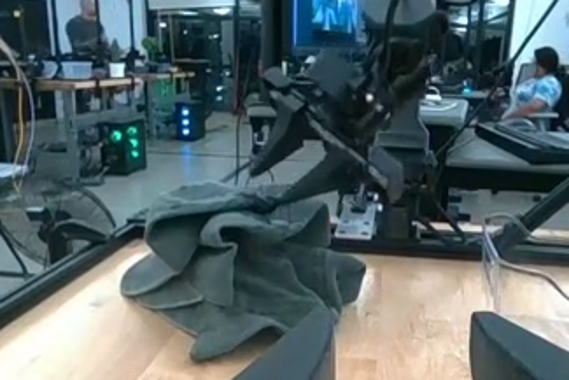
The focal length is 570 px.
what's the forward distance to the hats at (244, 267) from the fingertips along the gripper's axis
About 38.5 centimetres
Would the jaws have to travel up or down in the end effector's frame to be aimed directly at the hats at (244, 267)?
Down
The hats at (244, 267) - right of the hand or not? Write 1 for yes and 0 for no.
0
